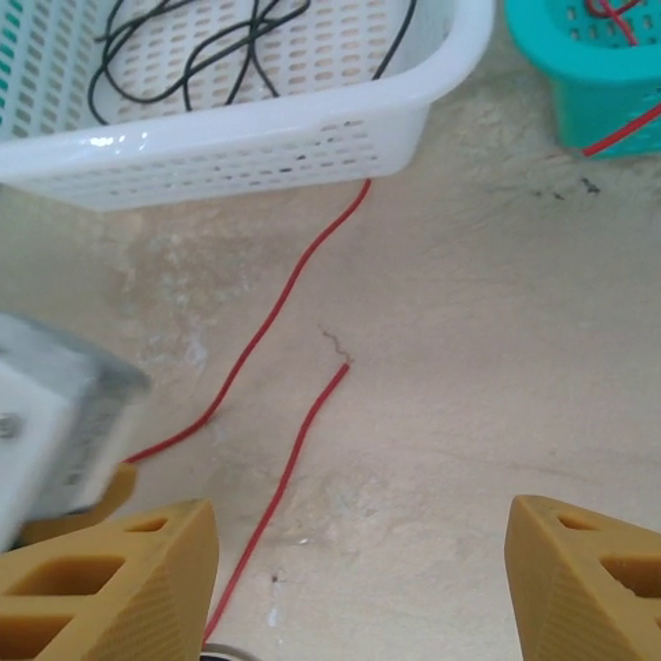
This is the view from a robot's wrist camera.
**sideways offset the teal basket at column 606, row 81 vs gripper
Options: 7.6 cm left | 7.6 cm right**
7.6 cm right

**how far left-right is the white basket at column 19, row 58 relative to the hand
Options: 18.7 cm left | 18.7 cm right**
18.7 cm left

**Quick one: depth of the teal basket at column 606, row 81?
Options: 9.2 cm | 16.8 cm | 5.0 cm**
16.8 cm

**How far ahead of the fingertips, along the gripper's axis, is the white basket at column 19, row 58?
Options: 12.6 cm | 36.3 cm | 18.0 cm | 25.6 cm**
25.6 cm

**How far vertically does the white basket at column 19, row 58 sit from the gripper's forward line, in the gripper's own frame?
Options: 7.1 cm down | 7.1 cm up**
7.1 cm up

